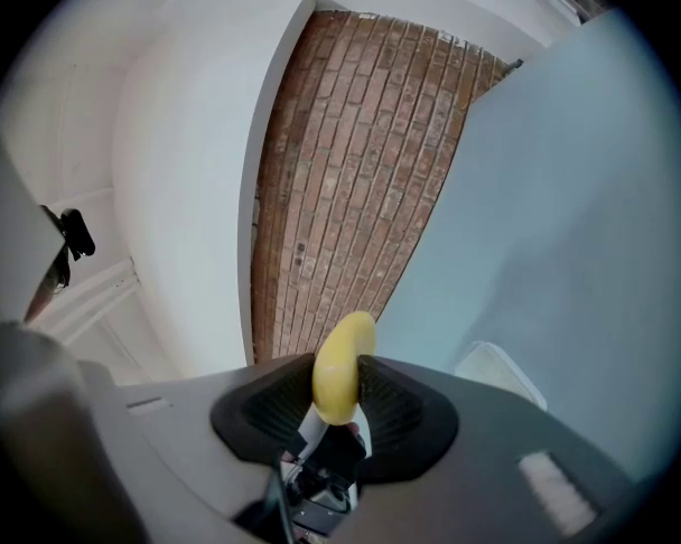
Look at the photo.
Is the spot at pixel x=227, y=251 more distant from the camera than 1000 mm?
no
Which is nearer to the camera, would you say: the spot at pixel x=444, y=293 or the spot at pixel x=291, y=289?
the spot at pixel x=444, y=293
Give me the range from the camera to the spot at pixel x=317, y=244. (Unit: millimeters)
about 687 mm
What distance separates the spot at pixel x=364, y=129 from the camera, in millimeters?
about 473 mm
If you stretched a string from the spot at pixel x=444, y=293 straight to the spot at pixel x=428, y=241, how long would it be, in millimeters?
about 236 mm
